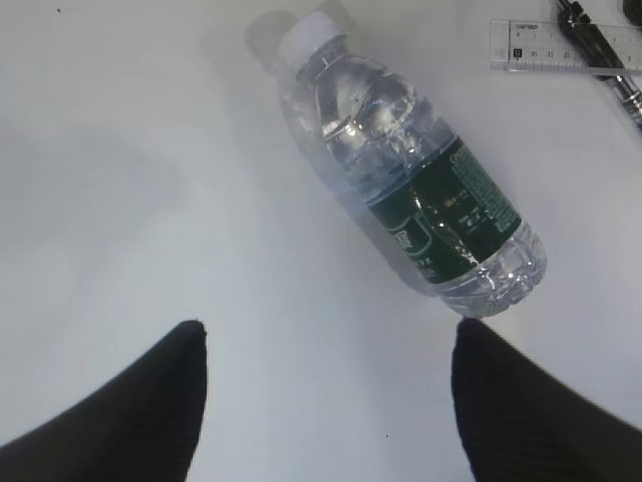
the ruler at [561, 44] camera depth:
296 millimetres
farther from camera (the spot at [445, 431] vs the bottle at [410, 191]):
The spot at [445, 431]
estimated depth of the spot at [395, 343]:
296 millimetres
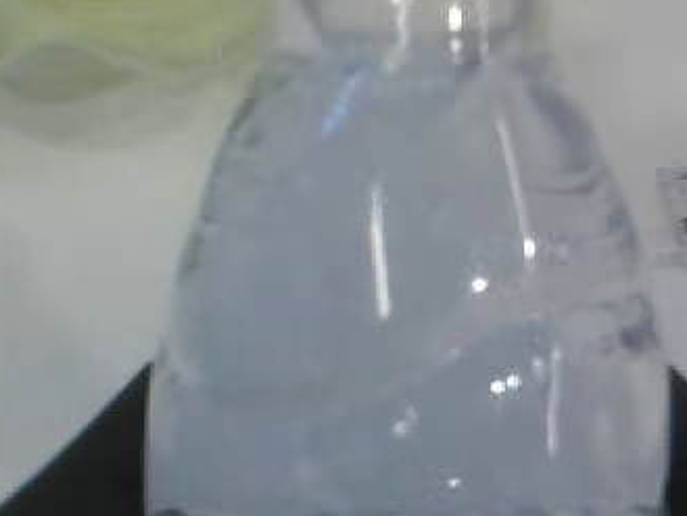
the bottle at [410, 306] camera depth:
89 millimetres
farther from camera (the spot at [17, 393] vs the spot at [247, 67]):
The spot at [247, 67]
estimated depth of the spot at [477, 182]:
90 millimetres
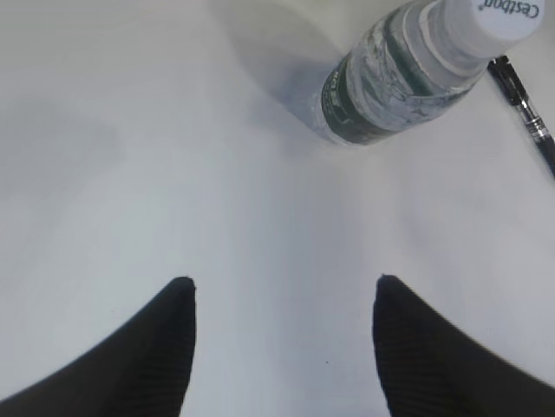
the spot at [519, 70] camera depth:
345 millimetres
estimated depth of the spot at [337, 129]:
279 millimetres
